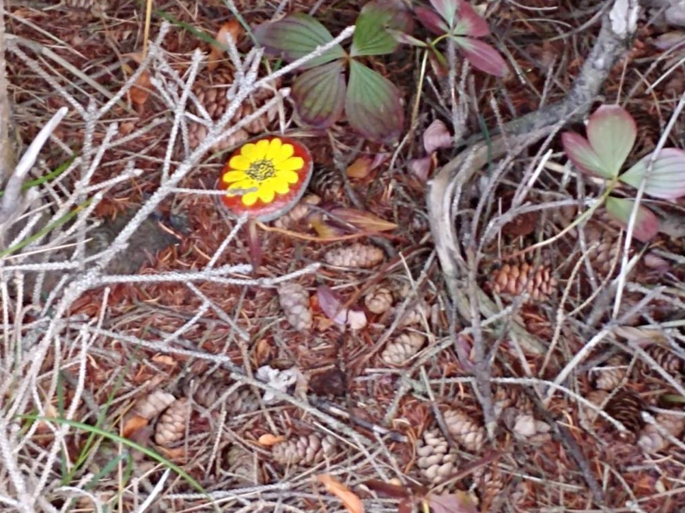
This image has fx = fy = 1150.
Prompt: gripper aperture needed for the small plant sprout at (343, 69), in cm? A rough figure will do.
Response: I'd estimate 11 cm.

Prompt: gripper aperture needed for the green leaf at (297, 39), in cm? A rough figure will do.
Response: I'd estimate 4 cm.

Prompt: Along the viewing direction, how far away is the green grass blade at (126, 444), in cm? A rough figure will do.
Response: 77 cm or so.

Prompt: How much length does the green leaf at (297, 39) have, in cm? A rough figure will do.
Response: Approximately 7 cm.

